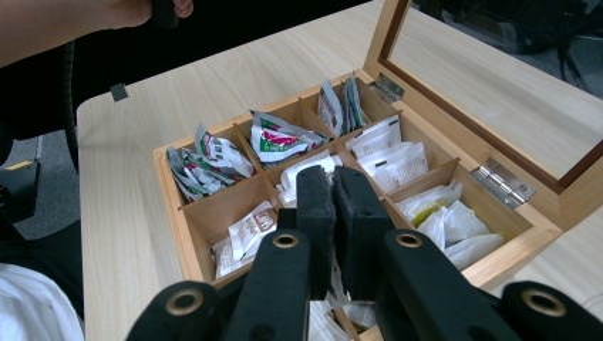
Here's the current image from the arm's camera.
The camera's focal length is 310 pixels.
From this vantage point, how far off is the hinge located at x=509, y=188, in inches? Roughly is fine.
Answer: 9
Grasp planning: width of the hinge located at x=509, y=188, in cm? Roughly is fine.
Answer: 2
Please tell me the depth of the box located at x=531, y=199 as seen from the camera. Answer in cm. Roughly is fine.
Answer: 21
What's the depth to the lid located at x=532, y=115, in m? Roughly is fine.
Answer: 0.37
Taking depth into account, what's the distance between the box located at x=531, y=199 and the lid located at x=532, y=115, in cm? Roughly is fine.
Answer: 21
